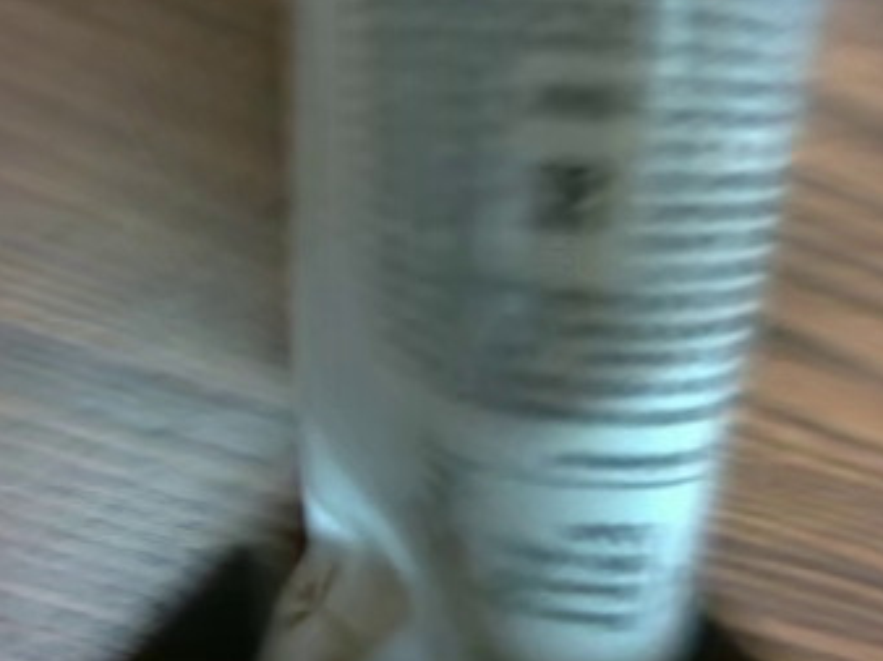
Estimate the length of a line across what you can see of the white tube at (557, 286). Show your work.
True size ~ 6.1 cm
Endpoints: (296, 278), (758, 293)
Size in the image = sqrt((758 - 296)**2 + (293 - 278)**2) = 462 px
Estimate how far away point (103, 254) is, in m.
0.108
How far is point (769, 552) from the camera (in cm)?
13.2
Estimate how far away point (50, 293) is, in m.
0.109
